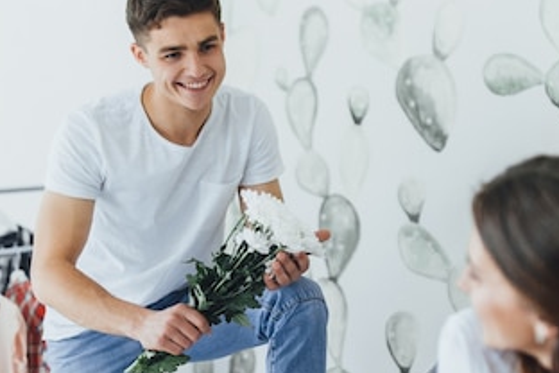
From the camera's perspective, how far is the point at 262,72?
140 inches

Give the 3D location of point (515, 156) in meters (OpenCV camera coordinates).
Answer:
(0.47, -0.06, 2.95)

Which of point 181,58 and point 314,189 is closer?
point 181,58

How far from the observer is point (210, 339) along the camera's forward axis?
292 centimetres

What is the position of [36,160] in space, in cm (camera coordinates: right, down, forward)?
(-67, -7, 413)

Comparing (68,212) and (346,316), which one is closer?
(68,212)

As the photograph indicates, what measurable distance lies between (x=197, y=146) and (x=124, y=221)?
0.21 meters

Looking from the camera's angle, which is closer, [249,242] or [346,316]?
[249,242]

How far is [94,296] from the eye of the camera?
2.72 metres

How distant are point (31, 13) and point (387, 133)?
1.35m

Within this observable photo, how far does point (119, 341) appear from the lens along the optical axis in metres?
2.88

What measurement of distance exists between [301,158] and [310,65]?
8.5 inches

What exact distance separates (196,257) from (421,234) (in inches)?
20.0

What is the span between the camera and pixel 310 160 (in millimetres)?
3431

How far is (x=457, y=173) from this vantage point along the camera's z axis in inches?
121

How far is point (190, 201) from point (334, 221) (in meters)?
0.50

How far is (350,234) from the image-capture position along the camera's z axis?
3.34 meters

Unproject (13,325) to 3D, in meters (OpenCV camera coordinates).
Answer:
(-0.63, 0.33, 3.54)

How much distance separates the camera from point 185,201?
298 cm

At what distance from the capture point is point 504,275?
1.28 meters

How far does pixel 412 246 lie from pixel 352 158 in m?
0.27
